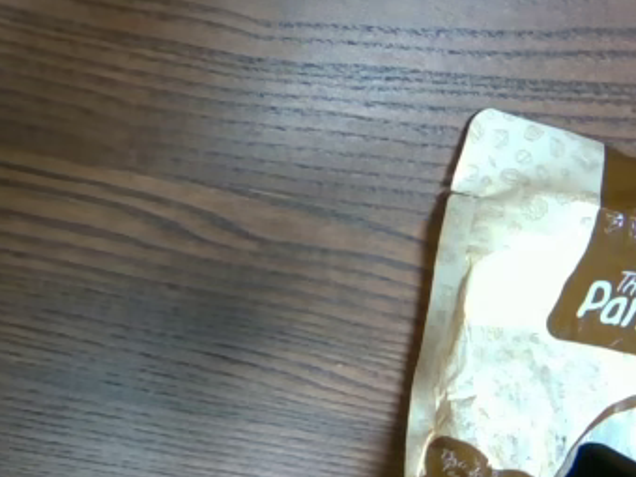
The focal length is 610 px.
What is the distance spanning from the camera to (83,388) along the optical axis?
7.84 inches

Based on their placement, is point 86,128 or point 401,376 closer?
point 86,128

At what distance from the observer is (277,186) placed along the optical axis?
0.630 ft

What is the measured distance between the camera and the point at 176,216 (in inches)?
7.46

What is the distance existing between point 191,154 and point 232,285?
0.04m

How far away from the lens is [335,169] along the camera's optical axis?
0.19 m

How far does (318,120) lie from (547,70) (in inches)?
2.83

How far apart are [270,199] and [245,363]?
0.06 metres

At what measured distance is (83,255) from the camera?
18.8 cm

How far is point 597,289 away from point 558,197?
0.105 ft

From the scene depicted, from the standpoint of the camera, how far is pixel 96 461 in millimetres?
207

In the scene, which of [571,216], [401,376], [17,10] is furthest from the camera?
[401,376]

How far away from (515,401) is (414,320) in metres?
0.04

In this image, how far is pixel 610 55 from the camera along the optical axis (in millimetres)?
198

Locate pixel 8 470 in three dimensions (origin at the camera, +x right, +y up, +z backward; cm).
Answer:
(-11.1, -8.3, -20.3)

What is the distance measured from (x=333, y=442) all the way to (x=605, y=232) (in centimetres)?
11.3

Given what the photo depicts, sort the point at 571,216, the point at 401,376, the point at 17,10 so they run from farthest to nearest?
the point at 401,376 → the point at 571,216 → the point at 17,10

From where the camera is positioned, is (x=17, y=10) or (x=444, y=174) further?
(x=444, y=174)

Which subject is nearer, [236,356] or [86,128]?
[86,128]

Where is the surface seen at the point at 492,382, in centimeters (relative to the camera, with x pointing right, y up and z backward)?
(5.4, -4.6, -19.7)

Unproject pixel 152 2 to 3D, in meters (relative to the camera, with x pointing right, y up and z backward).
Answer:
(-0.048, 0.068, -0.173)

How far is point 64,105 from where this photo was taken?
17.6cm

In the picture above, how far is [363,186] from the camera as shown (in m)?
0.20
